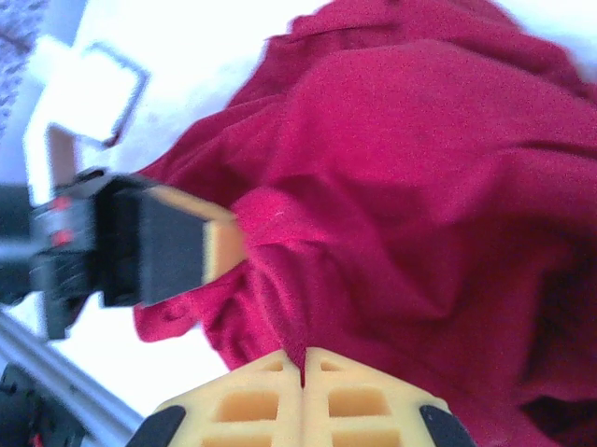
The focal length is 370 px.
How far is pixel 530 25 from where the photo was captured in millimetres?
212

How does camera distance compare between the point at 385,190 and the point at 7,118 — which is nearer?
the point at 385,190

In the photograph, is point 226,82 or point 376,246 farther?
point 226,82

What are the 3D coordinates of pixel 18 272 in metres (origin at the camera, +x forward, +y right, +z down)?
(0.168, -0.130, 0.022)

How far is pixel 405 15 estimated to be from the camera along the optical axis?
214 mm

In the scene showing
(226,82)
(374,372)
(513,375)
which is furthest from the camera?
(226,82)

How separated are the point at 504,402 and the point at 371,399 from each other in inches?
4.44

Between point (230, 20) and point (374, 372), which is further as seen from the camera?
point (230, 20)

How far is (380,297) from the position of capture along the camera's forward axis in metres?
0.174

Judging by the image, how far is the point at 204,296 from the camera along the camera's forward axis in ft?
0.719

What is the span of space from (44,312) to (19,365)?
39.7cm

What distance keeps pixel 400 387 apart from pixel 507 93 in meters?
0.131

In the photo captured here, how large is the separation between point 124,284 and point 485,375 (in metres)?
0.177

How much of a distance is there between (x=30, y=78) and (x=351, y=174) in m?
0.696

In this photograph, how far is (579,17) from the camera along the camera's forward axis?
199mm

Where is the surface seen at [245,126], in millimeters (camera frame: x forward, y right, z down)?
(247, -36, -65)

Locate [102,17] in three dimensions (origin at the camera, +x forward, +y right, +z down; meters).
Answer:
(0.579, -0.310, -0.327)

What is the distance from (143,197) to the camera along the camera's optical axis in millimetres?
177

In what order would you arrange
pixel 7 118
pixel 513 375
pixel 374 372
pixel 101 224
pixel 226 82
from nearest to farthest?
pixel 374 372, pixel 513 375, pixel 101 224, pixel 226 82, pixel 7 118

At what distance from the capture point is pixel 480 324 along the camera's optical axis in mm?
159

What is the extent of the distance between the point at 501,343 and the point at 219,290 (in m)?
0.149

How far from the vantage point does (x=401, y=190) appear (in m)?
0.182

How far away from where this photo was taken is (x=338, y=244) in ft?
0.583
